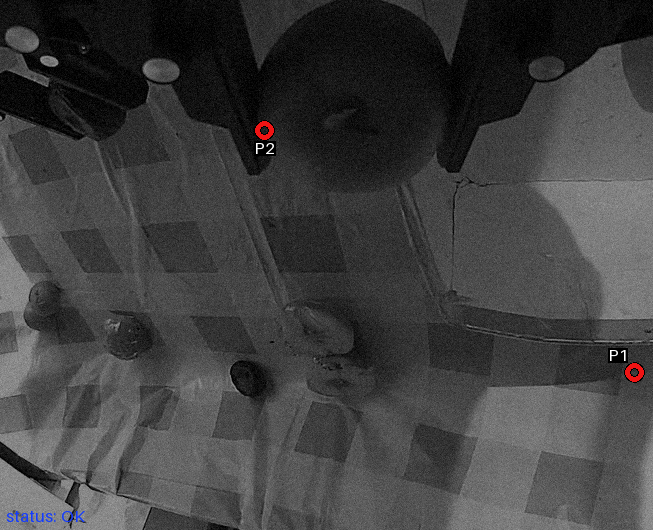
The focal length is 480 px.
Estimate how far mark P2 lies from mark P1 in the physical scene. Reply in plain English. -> About 35.6 cm.
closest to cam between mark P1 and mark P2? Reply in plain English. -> The closer one is mark P2.
